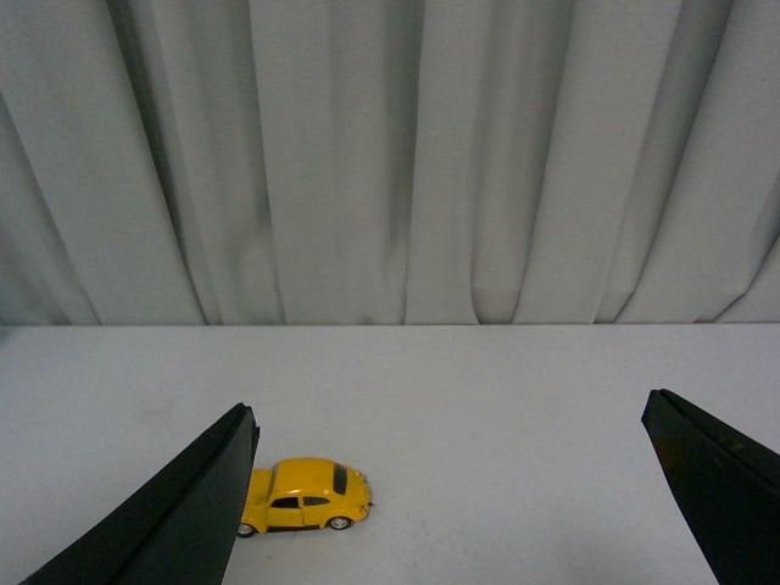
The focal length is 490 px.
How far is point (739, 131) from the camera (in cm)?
42.8
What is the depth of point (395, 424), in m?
0.46
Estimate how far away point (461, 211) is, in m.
0.48
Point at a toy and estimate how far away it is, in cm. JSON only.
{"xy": [302, 495], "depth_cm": 34.5}
